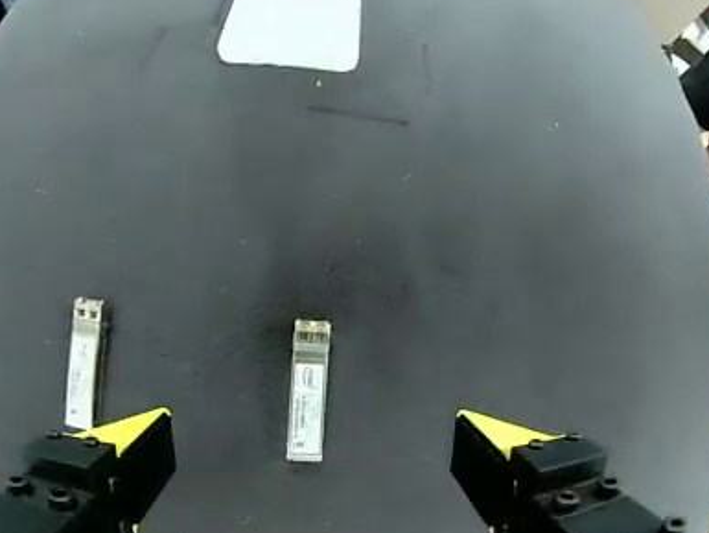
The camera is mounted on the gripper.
In the real scene, the spot at <216, 198> and the spot at <632, 349> are separated by 24.8 cm, point to point.
Seen from the camera, the spot at <363, 194> lies at a depth of 18.0 cm.
The range from the camera to the spot at <28, 80> is 16.5 cm.
Of the pair the spot at <444, 465> and the spot at <588, 213>, the one farther out is the spot at <588, 213>.
